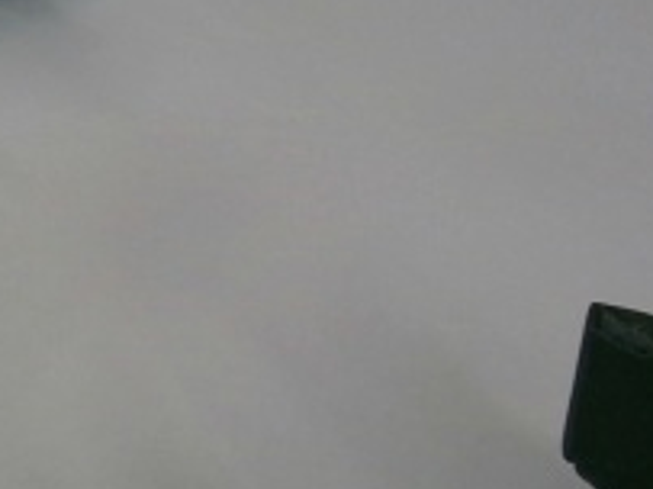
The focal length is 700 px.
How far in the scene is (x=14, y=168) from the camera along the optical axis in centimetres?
27.1

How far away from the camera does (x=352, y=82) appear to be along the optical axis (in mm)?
313

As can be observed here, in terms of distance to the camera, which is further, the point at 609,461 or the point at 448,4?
the point at 448,4

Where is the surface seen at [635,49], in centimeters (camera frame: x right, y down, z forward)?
(12.7, -8.1, 32.7)

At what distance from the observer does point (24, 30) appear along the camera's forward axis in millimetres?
358

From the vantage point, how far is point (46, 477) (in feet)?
0.570

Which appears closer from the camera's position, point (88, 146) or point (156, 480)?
point (156, 480)

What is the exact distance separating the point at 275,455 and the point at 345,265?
2.87 inches

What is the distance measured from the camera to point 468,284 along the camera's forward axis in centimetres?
22.7

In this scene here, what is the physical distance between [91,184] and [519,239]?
0.155 m

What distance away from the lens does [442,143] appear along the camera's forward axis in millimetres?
280

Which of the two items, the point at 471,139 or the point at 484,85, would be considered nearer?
the point at 471,139

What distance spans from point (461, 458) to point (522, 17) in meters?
0.238

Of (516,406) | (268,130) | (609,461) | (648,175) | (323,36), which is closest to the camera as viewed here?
(609,461)

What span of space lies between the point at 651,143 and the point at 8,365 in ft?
0.778

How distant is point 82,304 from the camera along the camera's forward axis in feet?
0.717

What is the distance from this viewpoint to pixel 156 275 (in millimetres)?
228

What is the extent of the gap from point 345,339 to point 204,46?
0.190m

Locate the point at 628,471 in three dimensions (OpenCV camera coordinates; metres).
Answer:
(0.034, 0.026, 0.086)

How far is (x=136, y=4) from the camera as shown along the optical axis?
37.5 centimetres

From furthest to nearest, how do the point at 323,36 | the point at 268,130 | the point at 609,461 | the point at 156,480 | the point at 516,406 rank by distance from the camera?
the point at 323,36
the point at 268,130
the point at 516,406
the point at 156,480
the point at 609,461

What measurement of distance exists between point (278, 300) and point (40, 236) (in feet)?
0.306

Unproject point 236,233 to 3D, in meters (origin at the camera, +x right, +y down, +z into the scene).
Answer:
(-0.032, -0.004, 0.244)
